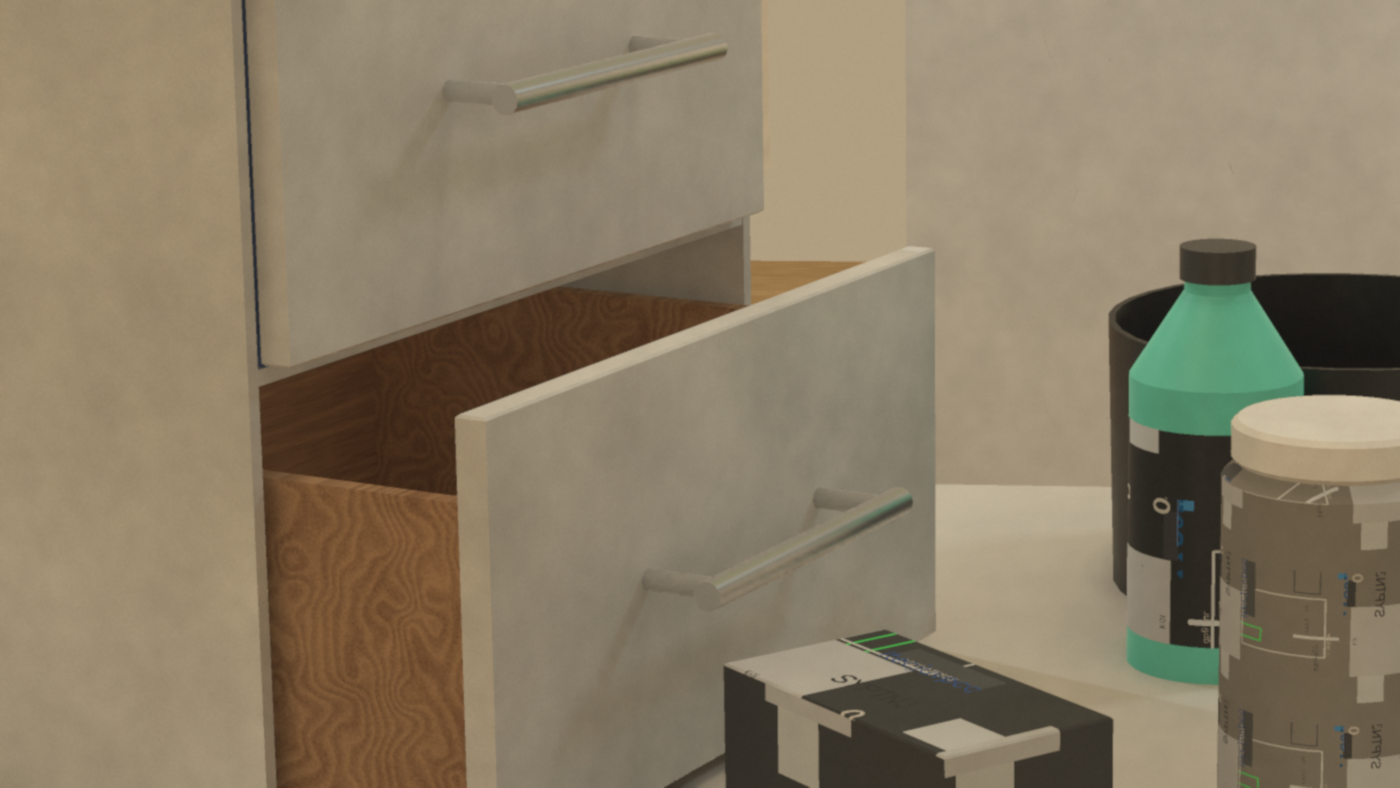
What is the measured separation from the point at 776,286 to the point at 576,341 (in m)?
4.27

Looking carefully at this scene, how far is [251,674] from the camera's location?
1.27 meters

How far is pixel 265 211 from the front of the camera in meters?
1.24

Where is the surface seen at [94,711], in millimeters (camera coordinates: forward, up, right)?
(1314, -112, -214)

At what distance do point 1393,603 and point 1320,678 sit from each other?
0.114ft

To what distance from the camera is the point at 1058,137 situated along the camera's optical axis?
2827mm

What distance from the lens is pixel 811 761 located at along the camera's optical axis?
1.25 meters

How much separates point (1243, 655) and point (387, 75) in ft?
1.16

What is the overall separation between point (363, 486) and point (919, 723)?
20.3 cm

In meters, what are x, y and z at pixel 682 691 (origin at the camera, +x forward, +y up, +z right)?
(1.344, -0.107, -0.006)

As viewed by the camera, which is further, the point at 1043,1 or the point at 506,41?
the point at 1043,1

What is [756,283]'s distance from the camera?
585.6 cm

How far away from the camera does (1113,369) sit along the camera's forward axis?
1.59 meters

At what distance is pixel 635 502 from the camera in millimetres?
1302

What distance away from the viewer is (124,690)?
1305mm

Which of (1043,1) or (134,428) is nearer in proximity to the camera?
(134,428)

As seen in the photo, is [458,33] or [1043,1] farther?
[1043,1]

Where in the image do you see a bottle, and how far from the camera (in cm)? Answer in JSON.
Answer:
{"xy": [1189, 453], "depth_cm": 145.2}
